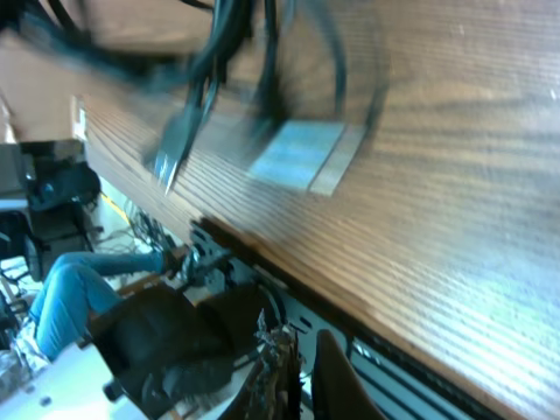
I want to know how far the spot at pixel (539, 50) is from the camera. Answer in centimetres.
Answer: 18.6 centimetres
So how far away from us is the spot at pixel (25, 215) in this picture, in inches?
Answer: 138.4 inches
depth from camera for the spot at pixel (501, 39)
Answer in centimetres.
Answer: 19.9 centimetres
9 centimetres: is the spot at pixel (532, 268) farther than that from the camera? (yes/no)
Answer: yes
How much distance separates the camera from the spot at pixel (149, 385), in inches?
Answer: 10.3 inches
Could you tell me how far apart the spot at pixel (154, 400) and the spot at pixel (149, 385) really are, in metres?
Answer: 0.014 metres
